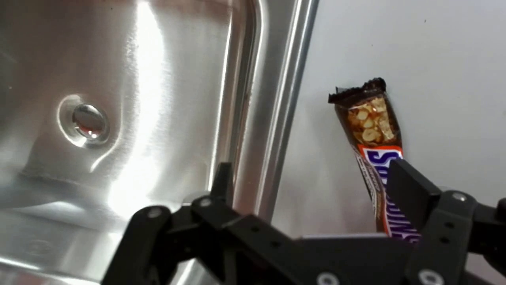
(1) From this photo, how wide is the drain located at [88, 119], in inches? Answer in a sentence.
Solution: The width across the drain located at [88, 119] works out to 1.8 inches.
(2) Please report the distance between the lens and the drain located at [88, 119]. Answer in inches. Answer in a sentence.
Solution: Along the camera's viewing axis, the drain located at [88, 119] is 13.9 inches out.
